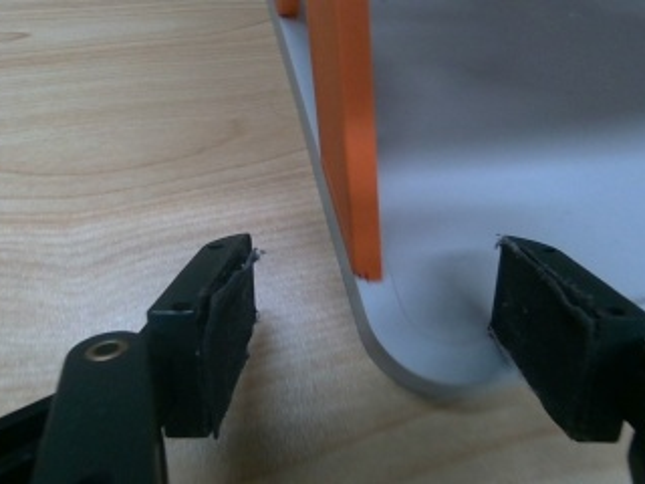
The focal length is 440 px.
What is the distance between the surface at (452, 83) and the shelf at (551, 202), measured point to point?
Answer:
55 millimetres
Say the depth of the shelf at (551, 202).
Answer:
129 millimetres
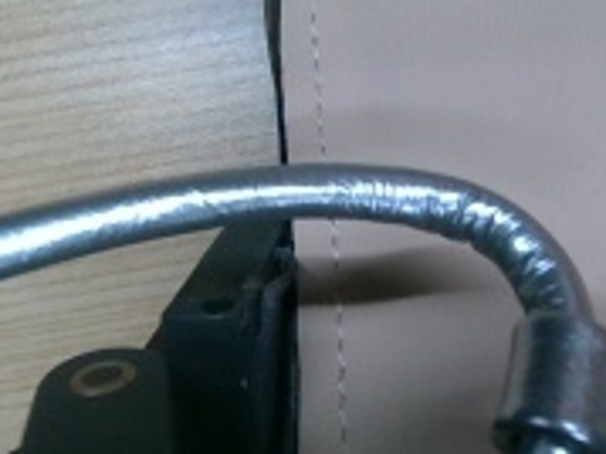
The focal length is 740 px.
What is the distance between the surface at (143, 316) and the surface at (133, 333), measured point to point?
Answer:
4 millimetres
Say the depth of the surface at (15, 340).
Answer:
124 millimetres
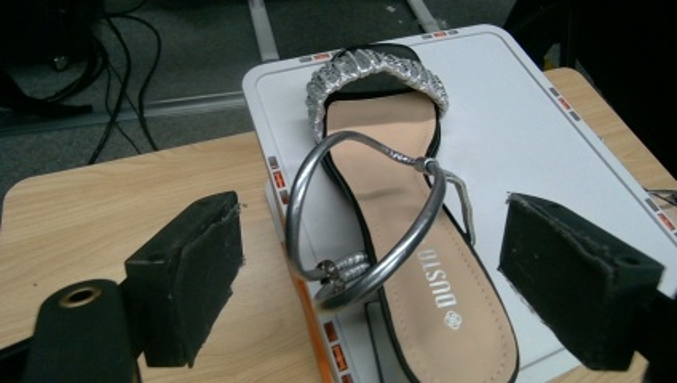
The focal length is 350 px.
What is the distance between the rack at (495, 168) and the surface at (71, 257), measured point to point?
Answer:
406 millimetres
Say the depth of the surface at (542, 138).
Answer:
260 millimetres
